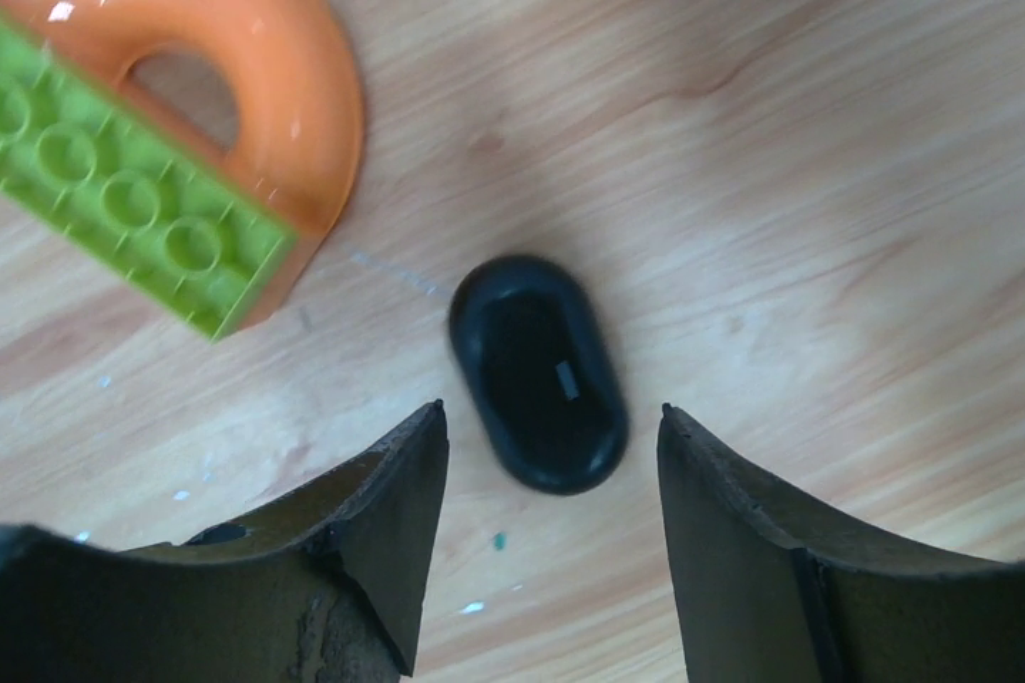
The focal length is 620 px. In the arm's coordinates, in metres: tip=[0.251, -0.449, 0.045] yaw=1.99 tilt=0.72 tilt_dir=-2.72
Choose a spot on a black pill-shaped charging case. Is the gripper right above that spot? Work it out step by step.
Black pill-shaped charging case: pixel (538, 373)
Going straight down, the gripper lands at: (552, 409)
Offset right in the picture ~ -0.004 m
Offset up in the picture ~ 0.009 m
Picture right, in the arm's axes = (cos(yaw), sin(yaw)) = (cos(1.99), sin(1.99)) = (-0.407, 0.913)
Picture up, in the arm's axes = (-sin(yaw), cos(yaw)) = (-0.913, -0.407)
Move = offset right * picture right + offset up * picture up = -0.004 * (-0.407, 0.913) + 0.009 * (-0.913, -0.407) = (-0.007, -0.007) m
Target = tip + move = (0.251, -0.449) + (-0.007, -0.007) = (0.244, -0.456) m
Distance to move = sqrt((-0.007)**2 + (-0.007)**2) = 0.010 m
Lined up (within 0.02 m)? 0.010 < 0.02, so yes
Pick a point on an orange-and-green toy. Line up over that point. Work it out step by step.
Orange-and-green toy: pixel (157, 157)
Going straight down, the gripper lands at: (552, 409)
Offset right in the picture ~ -0.090 m
Offset up in the picture ~ 0.060 m
Picture right, in the arm's axes = (cos(yaw), sin(yaw)) = (cos(1.99), sin(1.99)) = (-0.407, 0.913)
Picture up, in the arm's axes = (-sin(yaw), cos(yaw)) = (-0.913, -0.407)
Move = offset right * picture right + offset up * picture up = -0.090 * (-0.407, 0.913) + 0.060 * (-0.913, -0.407) = (-0.018, -0.107) m
Target = tip + move = (0.251, -0.449) + (-0.018, -0.107) = (0.233, -0.556) m
Distance to move = sqrt((-0.018)**2 + (-0.107)**2) = 0.109 m
Lined up to begin with (within 0.02 m)? 0.109 >= 0.02, so no
